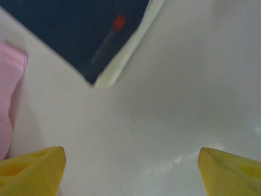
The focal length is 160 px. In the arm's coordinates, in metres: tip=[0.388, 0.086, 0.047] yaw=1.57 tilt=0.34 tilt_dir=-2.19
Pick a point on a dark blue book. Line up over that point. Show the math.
Dark blue book: at (81, 28)
Going straight down, the gripper lands at: (142, 131)
Offset right in the image ≈ -0.037 m
Offset up in the image ≈ 0.072 m
Image right, in the arm's axes = (cos(yaw), sin(yaw)) = (cos(1.57), sin(1.57)) = (0.001, 1.000)
Image up, in the arm's axes = (-sin(yaw), cos(yaw)) = (-1.000, 0.001)
Move = offset right × image right + offset up × image up = -0.037 × (0.001, 1.000) + 0.072 × (-1.000, 0.001) = (-0.072, -0.037) m
Target = tip + move = (0.388, 0.086) + (-0.072, -0.037) = (0.316, 0.049) m
Length of the move = √((-0.072)² + (-0.037)²) = 0.081 m
Lined up already (within 0.02 m)? 0.081 ≥ 0.02, so no
